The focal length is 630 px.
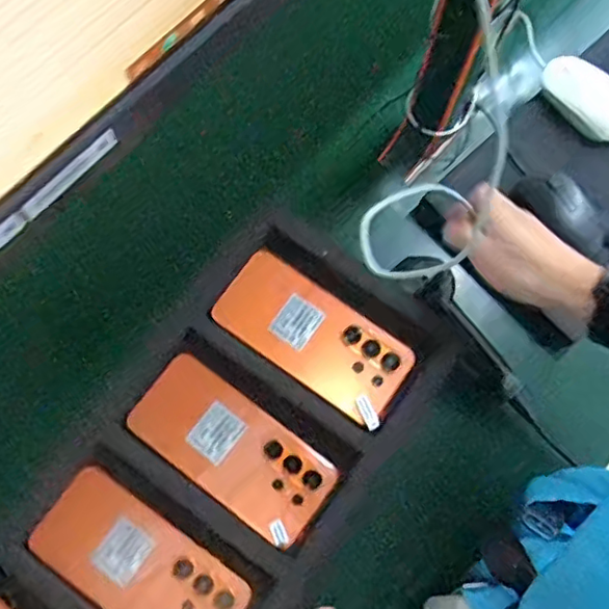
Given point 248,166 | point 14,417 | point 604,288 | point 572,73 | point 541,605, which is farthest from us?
point 572,73

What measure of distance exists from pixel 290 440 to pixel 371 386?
0.082 meters

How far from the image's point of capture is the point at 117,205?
511mm

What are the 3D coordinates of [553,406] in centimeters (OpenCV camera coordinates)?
(27.0, 11.1, 68.1)

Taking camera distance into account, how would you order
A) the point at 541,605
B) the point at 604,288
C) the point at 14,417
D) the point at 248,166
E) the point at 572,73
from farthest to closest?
the point at 572,73 → the point at 248,166 → the point at 14,417 → the point at 604,288 → the point at 541,605

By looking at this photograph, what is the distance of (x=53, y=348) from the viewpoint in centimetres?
50.1

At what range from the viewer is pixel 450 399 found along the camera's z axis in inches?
24.54

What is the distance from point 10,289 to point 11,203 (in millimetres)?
311

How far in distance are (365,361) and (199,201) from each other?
0.197 m

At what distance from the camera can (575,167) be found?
70.3cm

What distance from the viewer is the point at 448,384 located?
0.622m

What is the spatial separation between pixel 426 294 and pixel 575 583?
0.316 meters

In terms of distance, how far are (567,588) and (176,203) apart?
0.394 metres

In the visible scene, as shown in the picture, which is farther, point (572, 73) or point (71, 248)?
point (572, 73)

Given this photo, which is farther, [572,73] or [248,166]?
[572,73]

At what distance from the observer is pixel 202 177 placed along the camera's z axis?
1.756ft

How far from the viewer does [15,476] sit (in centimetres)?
49.0

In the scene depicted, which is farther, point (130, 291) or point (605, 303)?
point (130, 291)

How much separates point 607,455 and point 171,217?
0.509 m

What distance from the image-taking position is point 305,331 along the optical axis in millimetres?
543

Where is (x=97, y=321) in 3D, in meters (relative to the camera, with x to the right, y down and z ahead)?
(-0.170, 0.014, 0.513)

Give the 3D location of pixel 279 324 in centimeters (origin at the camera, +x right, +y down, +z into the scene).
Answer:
(-2.2, 1.7, 54.1)

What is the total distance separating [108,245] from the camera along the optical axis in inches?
20.19
